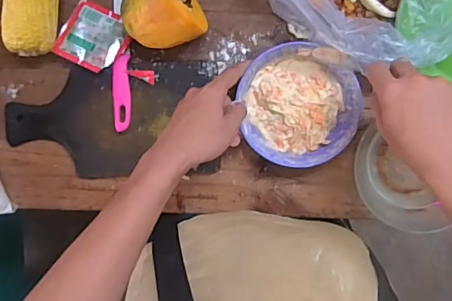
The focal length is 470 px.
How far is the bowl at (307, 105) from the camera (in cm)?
57.5
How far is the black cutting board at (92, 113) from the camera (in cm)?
57.4
